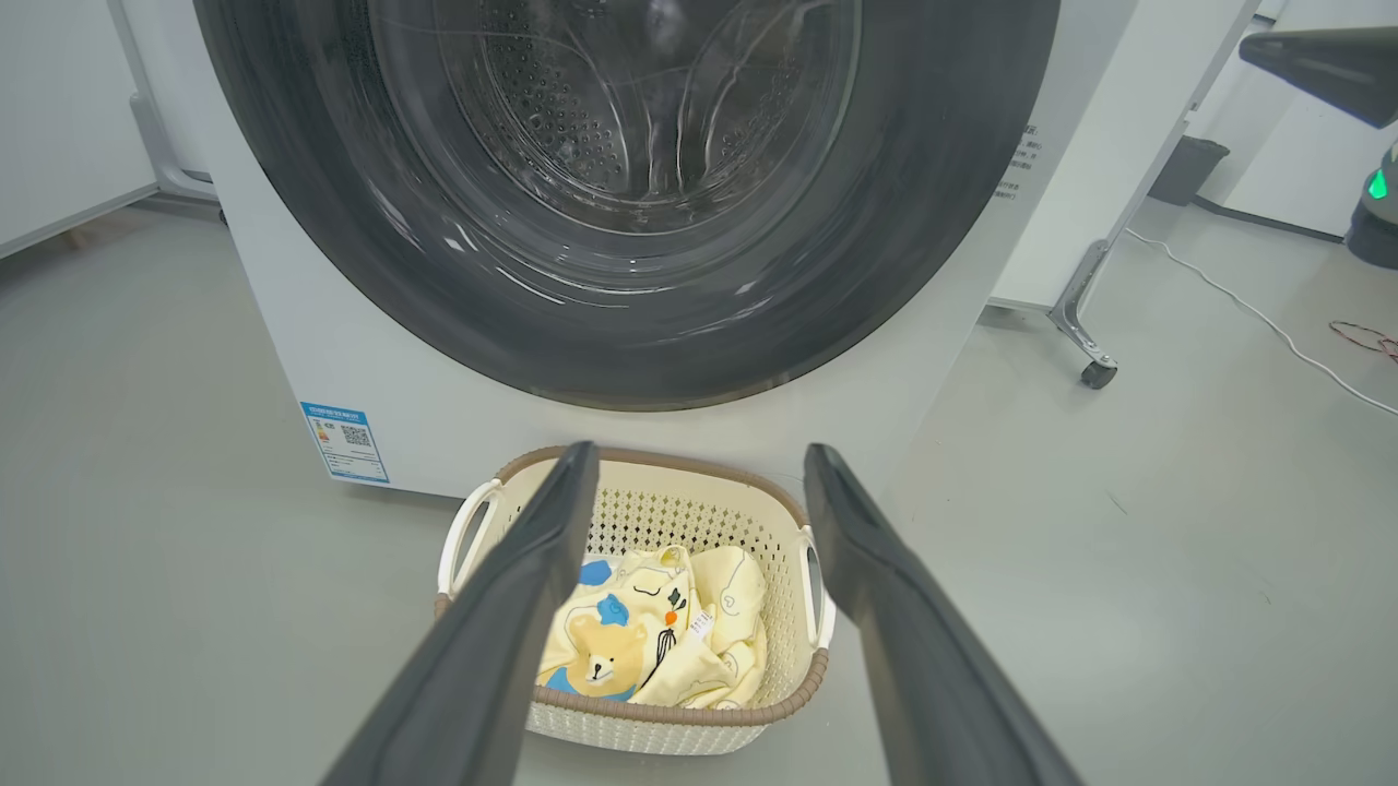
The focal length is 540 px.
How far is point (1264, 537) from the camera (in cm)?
76.7
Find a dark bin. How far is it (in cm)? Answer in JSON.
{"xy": [1196, 156], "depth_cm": 259.3}
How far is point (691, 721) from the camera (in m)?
0.341
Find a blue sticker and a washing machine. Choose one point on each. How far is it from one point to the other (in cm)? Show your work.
Blue sticker: pixel (336, 424), depth ≈ 52.4 cm
Washing machine: pixel (628, 222), depth ≈ 41.8 cm
Gap in the image plane ≈ 34.4 cm
Depth gap = 52.4 - 41.8 = 10.6 cm
Total distance = √(gap in the image plane² + depth gap²) = √(34.4² + 10.6²) = 36.0 cm
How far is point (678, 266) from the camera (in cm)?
41.7
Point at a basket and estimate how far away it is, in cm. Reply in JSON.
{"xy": [701, 505], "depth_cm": 54.2}
